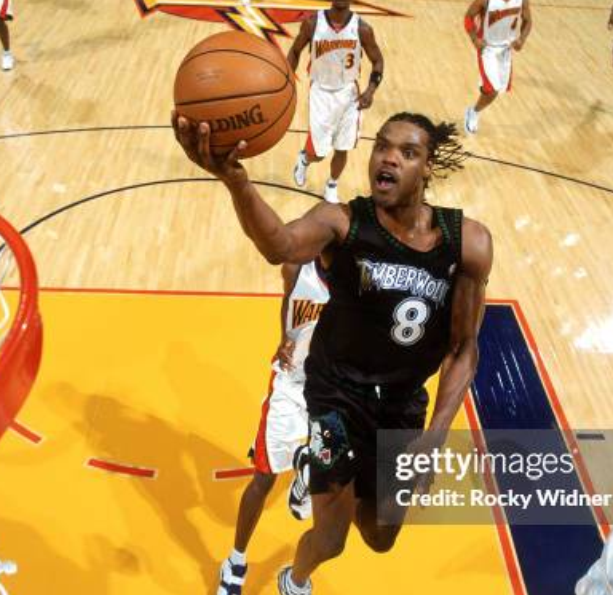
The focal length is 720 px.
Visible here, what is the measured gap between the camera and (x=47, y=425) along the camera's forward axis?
3.79 m

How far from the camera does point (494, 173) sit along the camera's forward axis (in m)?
6.72

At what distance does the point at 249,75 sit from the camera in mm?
2392

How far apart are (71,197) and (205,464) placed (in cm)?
311

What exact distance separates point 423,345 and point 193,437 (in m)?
1.68

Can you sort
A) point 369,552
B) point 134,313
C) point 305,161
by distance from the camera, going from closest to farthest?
1. point 369,552
2. point 134,313
3. point 305,161

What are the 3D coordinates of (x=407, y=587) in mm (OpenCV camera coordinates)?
(455, 1308, 3202)

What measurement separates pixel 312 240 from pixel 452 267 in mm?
535

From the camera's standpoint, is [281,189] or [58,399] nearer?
[58,399]

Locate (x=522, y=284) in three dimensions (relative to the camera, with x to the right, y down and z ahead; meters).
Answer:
(1.58, -0.09, 5.30)

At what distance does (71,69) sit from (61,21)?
1.69 metres

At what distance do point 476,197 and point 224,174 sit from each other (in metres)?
4.75

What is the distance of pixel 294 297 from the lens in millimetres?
3317

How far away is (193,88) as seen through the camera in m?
2.33

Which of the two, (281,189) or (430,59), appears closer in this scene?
(281,189)

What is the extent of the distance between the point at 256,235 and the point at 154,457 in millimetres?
2005

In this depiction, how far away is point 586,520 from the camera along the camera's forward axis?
3.62m

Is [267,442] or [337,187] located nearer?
[267,442]

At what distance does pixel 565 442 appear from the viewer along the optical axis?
4058mm

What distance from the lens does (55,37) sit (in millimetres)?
8804

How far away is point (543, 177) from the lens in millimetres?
6729

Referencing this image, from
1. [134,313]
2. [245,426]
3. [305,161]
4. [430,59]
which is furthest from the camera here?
[430,59]

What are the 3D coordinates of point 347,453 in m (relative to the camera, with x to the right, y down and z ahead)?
(0.15, 0.58, 2.62)
